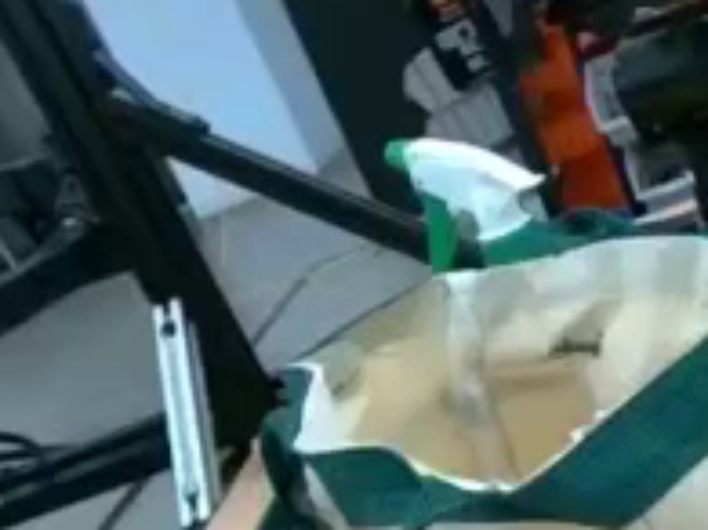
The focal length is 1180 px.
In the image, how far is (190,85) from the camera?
576.9 centimetres

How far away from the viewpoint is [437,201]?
591 millimetres

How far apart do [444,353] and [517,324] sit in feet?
0.09

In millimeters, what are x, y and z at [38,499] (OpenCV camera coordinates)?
(-218, 170, 899)

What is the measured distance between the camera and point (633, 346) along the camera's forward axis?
0.37 m

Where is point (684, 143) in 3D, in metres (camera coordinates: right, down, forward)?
(0.208, -0.079, 0.725)

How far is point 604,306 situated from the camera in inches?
15.31

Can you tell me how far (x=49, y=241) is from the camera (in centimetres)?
93.1

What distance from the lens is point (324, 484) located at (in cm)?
28.8

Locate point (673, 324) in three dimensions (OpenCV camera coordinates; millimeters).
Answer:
(99, 18, 354)

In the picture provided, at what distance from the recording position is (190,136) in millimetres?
781

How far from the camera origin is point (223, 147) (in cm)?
78.4

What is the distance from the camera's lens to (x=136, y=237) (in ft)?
2.63
